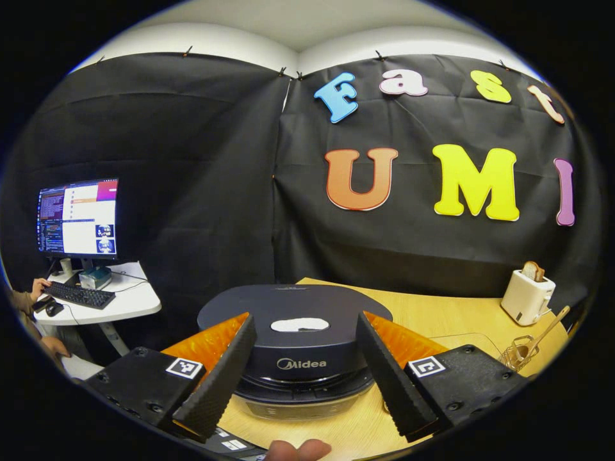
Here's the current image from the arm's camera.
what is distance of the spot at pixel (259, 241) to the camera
99.1 centimetres
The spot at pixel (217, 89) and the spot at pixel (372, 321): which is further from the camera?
The spot at pixel (217, 89)
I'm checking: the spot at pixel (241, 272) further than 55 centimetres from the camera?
Yes
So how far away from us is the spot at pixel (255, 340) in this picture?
13.1 centimetres
